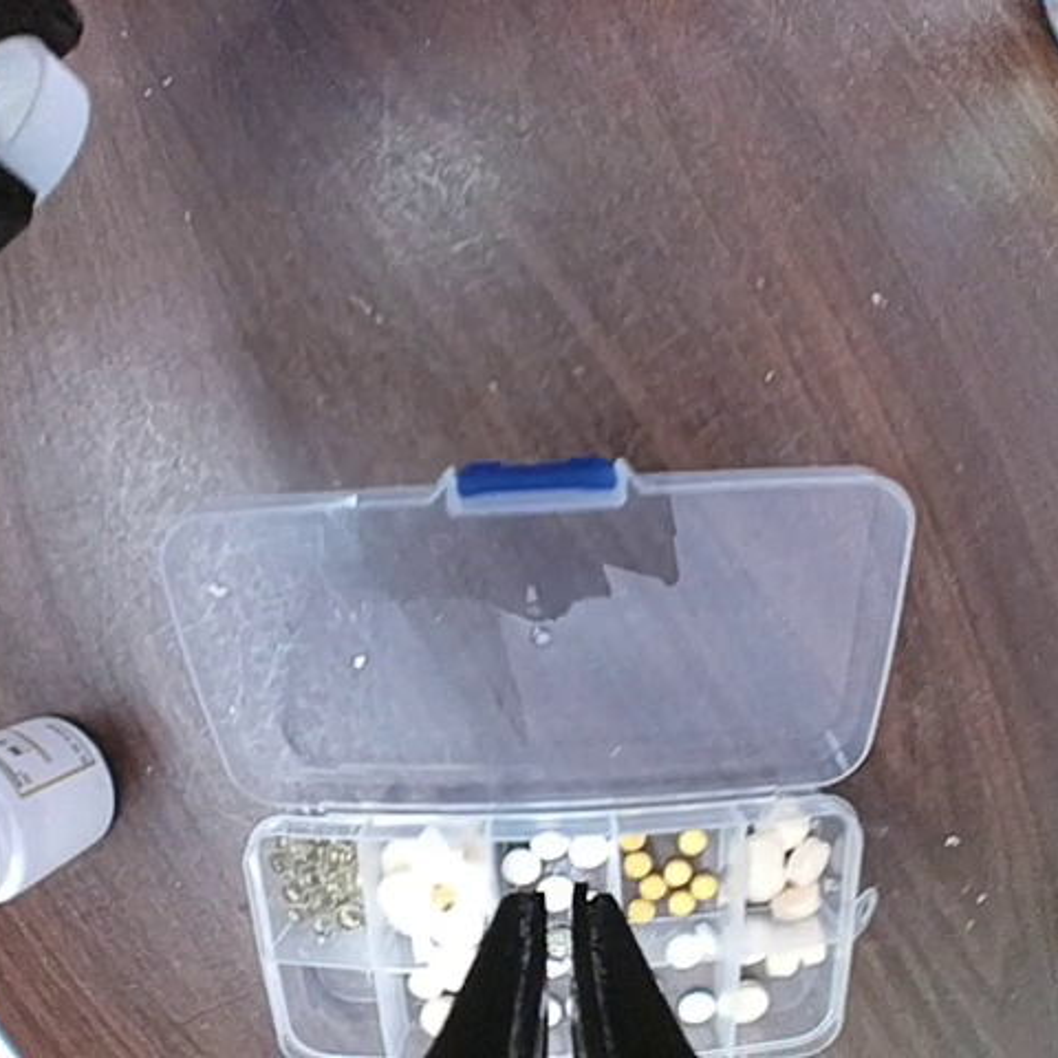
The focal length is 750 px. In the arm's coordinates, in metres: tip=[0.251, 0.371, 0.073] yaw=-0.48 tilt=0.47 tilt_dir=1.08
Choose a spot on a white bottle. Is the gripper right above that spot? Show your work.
White bottle: at (3, 805)
Going straight down, the gripper lands at: (557, 798)
Offset right in the image ≈ -0.109 m
Offset up in the image ≈ 0.002 m
Image right, in the arm's axes = (cos(yaw), sin(yaw)) = (cos(-0.48), sin(-0.48)) = (0.887, -0.462)
Image up, in the arm's axes = (-sin(yaw), cos(yaw)) = (0.462, 0.887)
Move = offset right * image right + offset up * image up = -0.109 * (0.887, -0.462) + 0.002 * (0.462, 0.887) = (-0.096, 0.052) m
New position = tip + move = (0.251, 0.371) + (-0.096, 0.052) = (0.155, 0.423) m
Length of the move = sqrt((-0.096)^2 + 0.052^2) = 0.109 m
Lined up (within 0.02 m)? 0.109 >= 0.02, so no
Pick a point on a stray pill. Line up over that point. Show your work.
Stray pill: at (519, 865)
Going straight down, the gripper lands at: (557, 798)
Offset right in the image ≈ -0.009 m
Offset up in the image ≈ -0.016 m
Image right, in the arm's axes = (cos(yaw), sin(yaw)) = (cos(-0.48), sin(-0.48)) = (0.887, -0.462)
Image up, in the arm's axes = (-sin(yaw), cos(yaw)) = (0.462, 0.887)
Move = offset right * image right + offset up * image up = -0.009 * (0.887, -0.462) + (-0.016) * (0.462, 0.887) = (-0.015, -0.010) m
New position = tip + move = (0.251, 0.371) + (-0.015, -0.010) = (0.236, 0.361) m
Length of the move = sqrt((-0.015)^2 + (-0.010)^2) = 0.018 m
Lined up already (within 0.02 m)? 0.018 < 0.02, so yes
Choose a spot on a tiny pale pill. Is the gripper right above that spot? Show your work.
Tiny pale pill: at (807, 860)
Going straight down, the gripper lands at: (557, 798)
Offset right in the image ≈ 0.054 m
Offset up in the image ≈ -0.018 m
Image right, in the arm's axes = (cos(yaw), sin(yaw)) = (cos(-0.48), sin(-0.48)) = (0.887, -0.462)
Image up, in the arm's axes = (-sin(yaw), cos(yaw)) = (0.462, 0.887)
Move = offset right * image right + offset up * image up = 0.054 * (0.887, -0.462) + (-0.018) * (0.462, 0.887) = (0.040, -0.041) m
New position = tip + move = (0.251, 0.371) + (0.040, -0.041) = (0.291, 0.330) m
Length of the move = sqrt(0.040^2 + (-0.041)^2) = 0.057 m
Lined up (within 0.02 m)? 0.057 >= 0.02, so no
